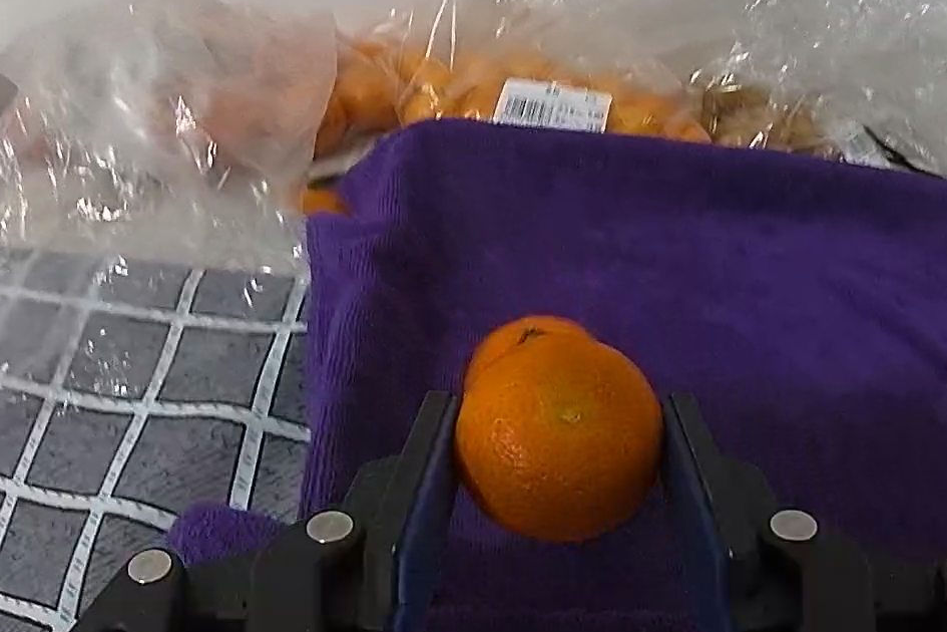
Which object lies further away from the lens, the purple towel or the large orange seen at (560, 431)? The purple towel
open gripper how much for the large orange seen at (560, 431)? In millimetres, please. 36 mm
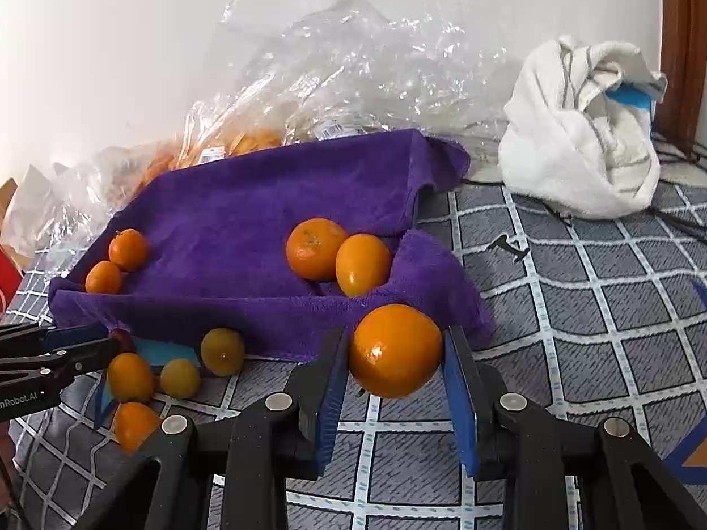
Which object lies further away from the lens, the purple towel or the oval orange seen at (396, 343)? The purple towel
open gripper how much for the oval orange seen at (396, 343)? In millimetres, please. 29 mm
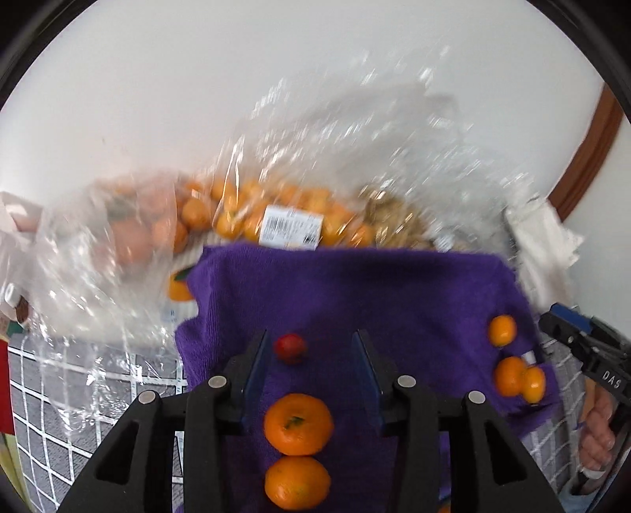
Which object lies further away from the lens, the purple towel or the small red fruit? The purple towel
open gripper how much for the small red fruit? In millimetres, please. 23 mm
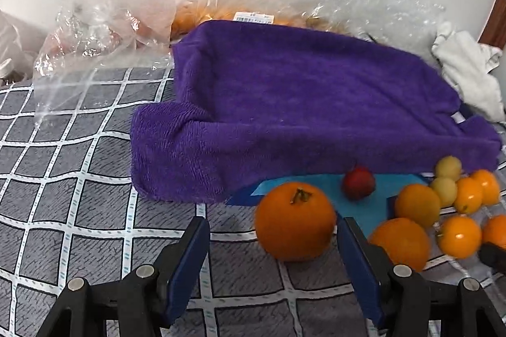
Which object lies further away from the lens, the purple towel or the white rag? The white rag
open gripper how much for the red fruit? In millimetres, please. 24 mm
